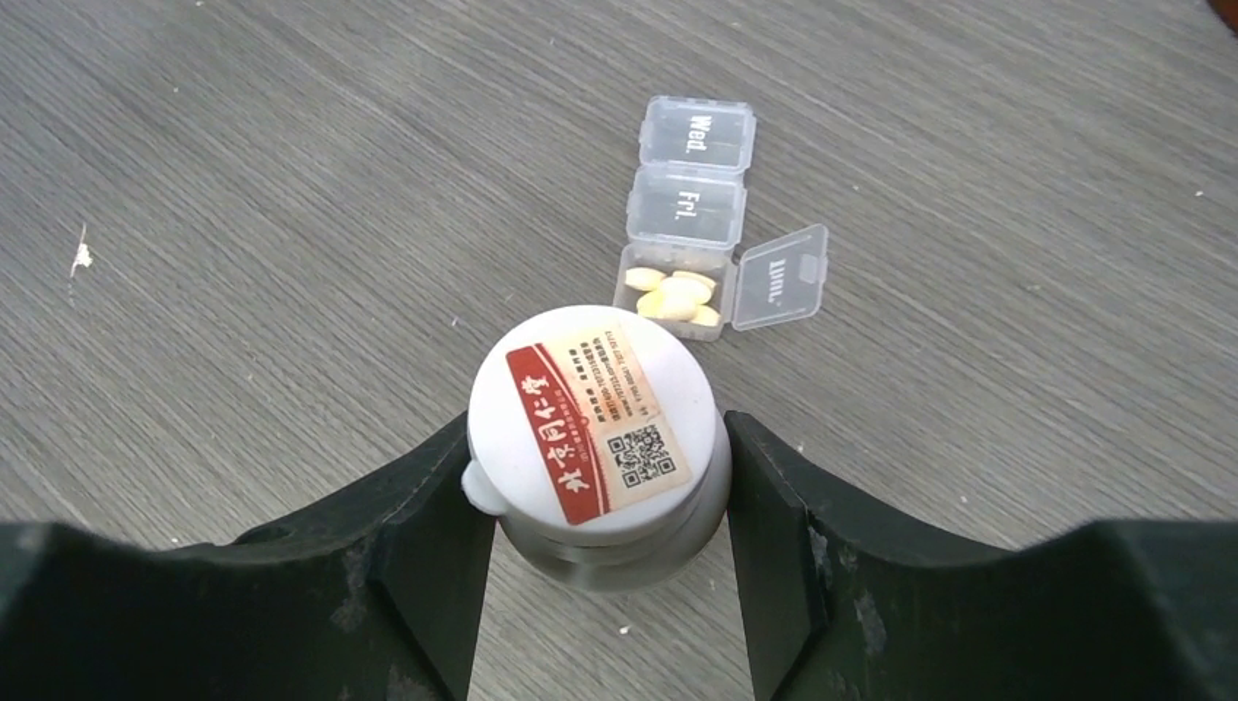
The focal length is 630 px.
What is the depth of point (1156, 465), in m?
0.210
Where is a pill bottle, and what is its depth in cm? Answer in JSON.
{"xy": [599, 468], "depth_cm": 9.4}
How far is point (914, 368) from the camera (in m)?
0.224
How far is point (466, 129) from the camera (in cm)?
26.2
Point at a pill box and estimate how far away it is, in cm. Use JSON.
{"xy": [698, 132], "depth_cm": 22.7}
